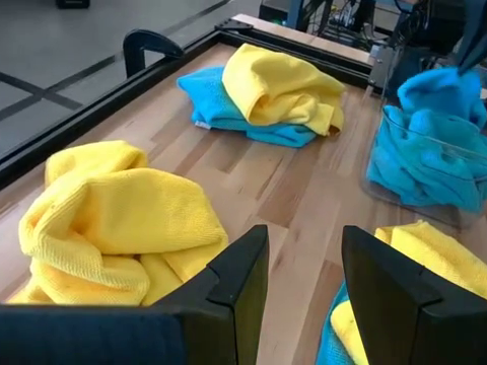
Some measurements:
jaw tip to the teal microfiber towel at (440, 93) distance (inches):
15.5
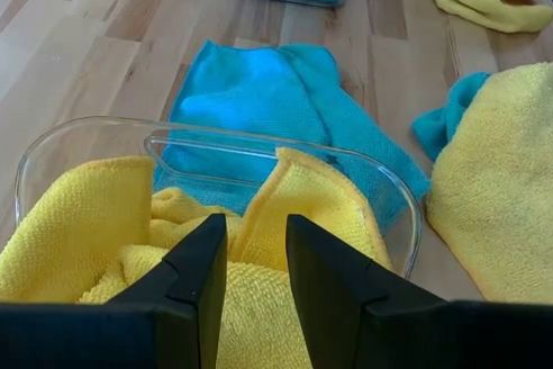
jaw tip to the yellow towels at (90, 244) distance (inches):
3.5
